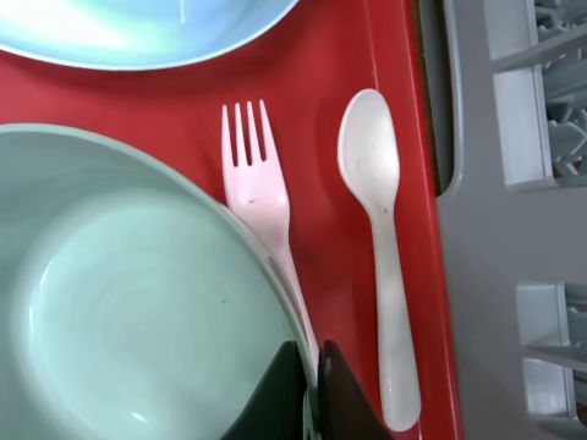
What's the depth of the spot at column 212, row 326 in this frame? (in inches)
5.1
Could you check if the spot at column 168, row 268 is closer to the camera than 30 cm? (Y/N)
Y
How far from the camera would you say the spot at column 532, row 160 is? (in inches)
5.8
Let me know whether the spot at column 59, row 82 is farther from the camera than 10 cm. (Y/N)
Y
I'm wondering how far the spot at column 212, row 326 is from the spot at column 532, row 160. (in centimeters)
13.3
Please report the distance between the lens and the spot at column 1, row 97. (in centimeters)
13.5
